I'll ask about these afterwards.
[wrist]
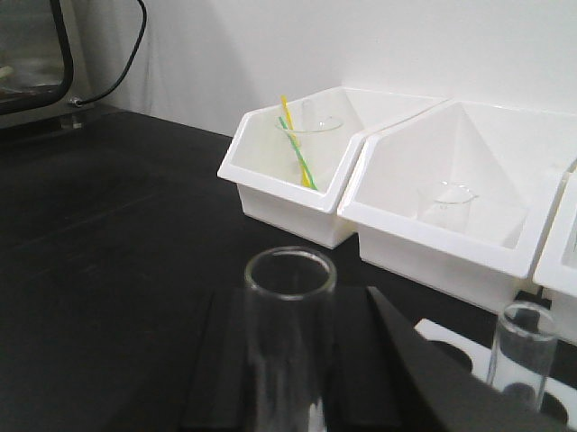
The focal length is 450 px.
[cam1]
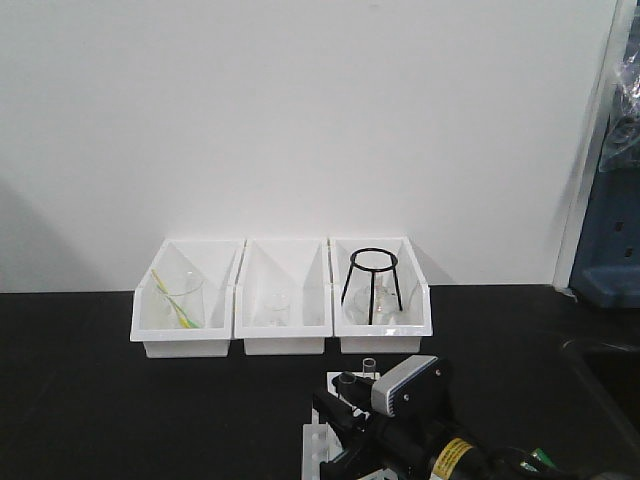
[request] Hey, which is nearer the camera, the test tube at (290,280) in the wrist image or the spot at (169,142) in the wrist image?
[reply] test tube at (290,280) in the wrist image
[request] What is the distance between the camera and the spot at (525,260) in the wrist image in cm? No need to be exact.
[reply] 31
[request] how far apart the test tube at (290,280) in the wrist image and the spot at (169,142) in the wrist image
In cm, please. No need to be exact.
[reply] 76
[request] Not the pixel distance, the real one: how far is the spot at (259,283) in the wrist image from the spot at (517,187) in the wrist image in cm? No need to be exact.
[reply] 49
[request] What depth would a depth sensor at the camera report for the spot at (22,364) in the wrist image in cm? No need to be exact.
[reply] 34
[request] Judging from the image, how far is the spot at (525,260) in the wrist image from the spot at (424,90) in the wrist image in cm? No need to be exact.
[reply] 30
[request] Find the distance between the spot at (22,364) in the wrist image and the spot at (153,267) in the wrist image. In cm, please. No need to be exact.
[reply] 14
